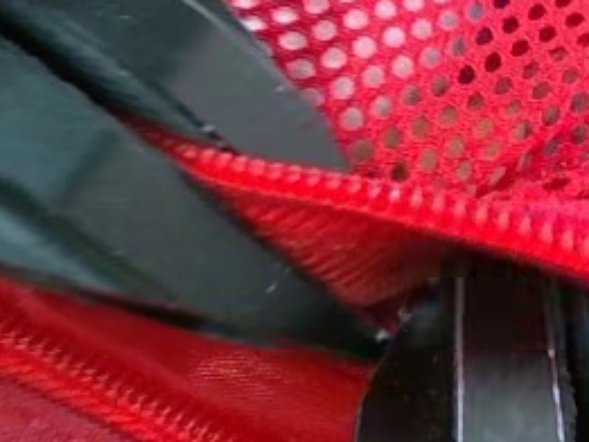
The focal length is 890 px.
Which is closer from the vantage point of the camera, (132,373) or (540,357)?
(540,357)

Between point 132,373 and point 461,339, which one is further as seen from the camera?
point 132,373

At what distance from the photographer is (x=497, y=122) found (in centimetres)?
9.6

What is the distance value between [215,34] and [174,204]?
1.5 centimetres

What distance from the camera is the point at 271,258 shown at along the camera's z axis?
3.06 inches

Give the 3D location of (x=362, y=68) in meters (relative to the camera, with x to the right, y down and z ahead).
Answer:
(0.007, -0.016, 0.090)

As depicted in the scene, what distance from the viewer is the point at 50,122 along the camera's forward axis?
0.230 ft

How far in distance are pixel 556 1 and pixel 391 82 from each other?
0.072 feet

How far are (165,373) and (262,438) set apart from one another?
1.2 centimetres

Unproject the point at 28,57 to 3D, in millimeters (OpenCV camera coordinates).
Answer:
(-21, -13, 74)

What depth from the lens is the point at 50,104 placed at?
0.071 m

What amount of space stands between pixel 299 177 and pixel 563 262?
2.3 centimetres

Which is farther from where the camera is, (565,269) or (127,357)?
(127,357)

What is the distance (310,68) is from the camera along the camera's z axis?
0.091 metres

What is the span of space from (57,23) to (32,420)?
0.048 metres

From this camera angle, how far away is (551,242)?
0.214 feet

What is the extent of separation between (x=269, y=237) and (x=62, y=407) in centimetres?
3.3

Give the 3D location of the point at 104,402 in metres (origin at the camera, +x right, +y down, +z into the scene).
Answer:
(-0.018, 0.018, 0.090)

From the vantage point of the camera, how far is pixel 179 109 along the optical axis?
7.4 cm

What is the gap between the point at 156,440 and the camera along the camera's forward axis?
90 mm

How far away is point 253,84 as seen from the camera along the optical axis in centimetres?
7.7
